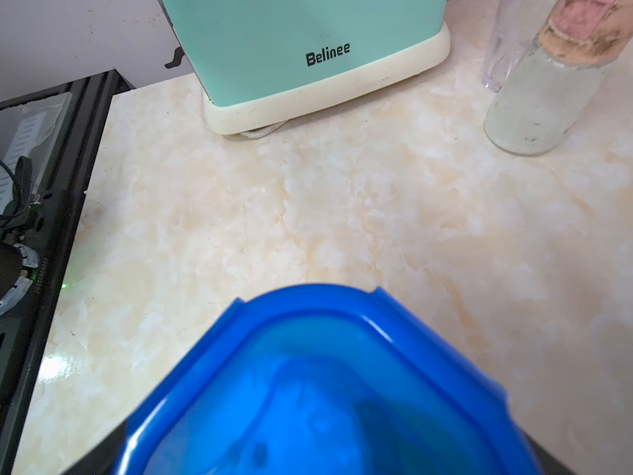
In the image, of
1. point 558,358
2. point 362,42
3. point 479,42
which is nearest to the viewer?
point 558,358

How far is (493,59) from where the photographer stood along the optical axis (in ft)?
0.856

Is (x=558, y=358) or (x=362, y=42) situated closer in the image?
(x=558, y=358)

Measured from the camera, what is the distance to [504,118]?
22.7cm

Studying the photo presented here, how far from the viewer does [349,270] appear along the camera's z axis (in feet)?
0.729

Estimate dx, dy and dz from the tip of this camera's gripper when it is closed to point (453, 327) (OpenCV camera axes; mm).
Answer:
(99, 13, 97)

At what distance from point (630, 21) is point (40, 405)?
0.474m

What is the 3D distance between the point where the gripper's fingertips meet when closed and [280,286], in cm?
13.2

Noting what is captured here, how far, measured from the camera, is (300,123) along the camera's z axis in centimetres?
29.9

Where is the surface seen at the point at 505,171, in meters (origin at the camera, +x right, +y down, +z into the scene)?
(0.170, -0.056, 0.238)

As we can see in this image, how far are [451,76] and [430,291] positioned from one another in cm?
23.4

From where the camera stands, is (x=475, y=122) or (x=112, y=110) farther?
(x=112, y=110)

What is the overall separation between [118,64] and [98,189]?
229mm

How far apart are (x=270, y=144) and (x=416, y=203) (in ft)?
0.543

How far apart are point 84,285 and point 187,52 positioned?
0.224m

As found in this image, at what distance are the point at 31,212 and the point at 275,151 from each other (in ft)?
0.861

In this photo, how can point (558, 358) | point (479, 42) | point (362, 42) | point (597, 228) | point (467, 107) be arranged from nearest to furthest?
point (558, 358) < point (597, 228) < point (362, 42) < point (467, 107) < point (479, 42)

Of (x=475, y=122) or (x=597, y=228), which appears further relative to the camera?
(x=475, y=122)

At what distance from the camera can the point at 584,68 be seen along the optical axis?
175 mm

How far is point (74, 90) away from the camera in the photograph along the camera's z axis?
0.398 meters

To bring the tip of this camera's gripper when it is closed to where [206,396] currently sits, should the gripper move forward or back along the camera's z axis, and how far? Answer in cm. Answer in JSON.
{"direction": "back", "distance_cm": 3.5}

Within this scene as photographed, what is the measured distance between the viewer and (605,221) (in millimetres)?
208

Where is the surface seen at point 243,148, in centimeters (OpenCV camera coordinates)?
(-8.2, -9.4, 29.7)

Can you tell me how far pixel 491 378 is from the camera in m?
0.178

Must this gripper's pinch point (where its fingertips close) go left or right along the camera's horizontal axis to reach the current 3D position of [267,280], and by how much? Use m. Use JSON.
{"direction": "left", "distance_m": 0.043}

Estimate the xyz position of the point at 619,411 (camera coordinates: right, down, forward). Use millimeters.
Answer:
(181, 97, 164)

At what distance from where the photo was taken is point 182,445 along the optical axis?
2.35 inches
